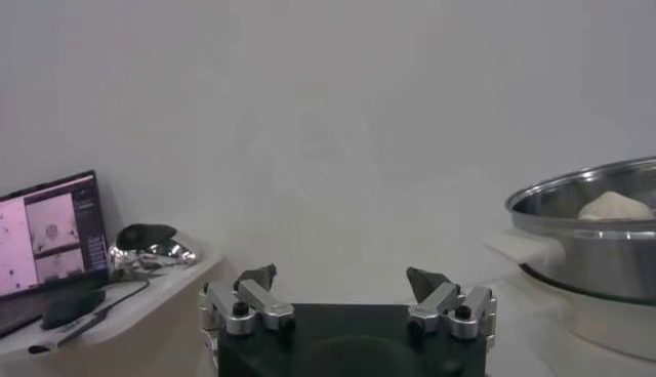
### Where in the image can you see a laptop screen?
(51,231)

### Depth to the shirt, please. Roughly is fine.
I can't tell, because I don't see any shirt.

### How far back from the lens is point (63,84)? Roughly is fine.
Close to 79 centimeters.

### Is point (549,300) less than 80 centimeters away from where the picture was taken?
yep

